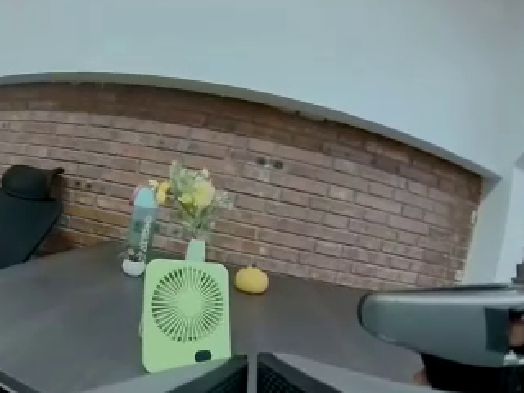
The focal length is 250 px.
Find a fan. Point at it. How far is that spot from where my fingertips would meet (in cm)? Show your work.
Where the fingertips would meet: pixel (274, 346), depth ≈ 11.0 cm
Fan: pixel (187, 311), depth ≈ 34.9 cm
Ahead = object depth - fingertip depth = 34.9 - 11.0 = 23.9 cm
Right of the fingertips ≈ -11.1 cm
Down from the fingertips ≈ 6.4 cm
Straight-line distance = √(ahead² + right² + down²) = √(23.9² + (-11.1)² + 6.4²) = 27.1 cm
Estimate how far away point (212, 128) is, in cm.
96.1
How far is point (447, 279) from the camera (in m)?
1.065
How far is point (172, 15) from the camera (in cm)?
77.5
